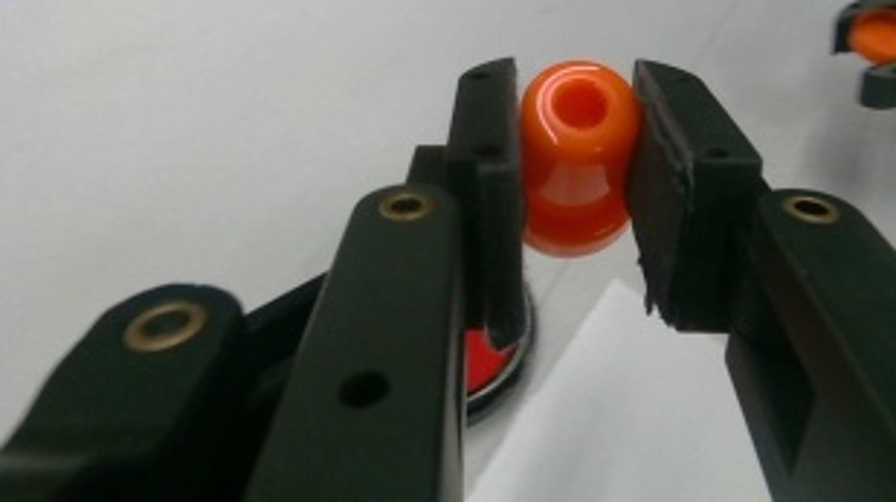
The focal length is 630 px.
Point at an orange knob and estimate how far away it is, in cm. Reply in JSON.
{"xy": [578, 103], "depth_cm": 10.5}
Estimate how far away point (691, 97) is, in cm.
9.8
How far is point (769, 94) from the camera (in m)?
0.33
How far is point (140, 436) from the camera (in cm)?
4.8
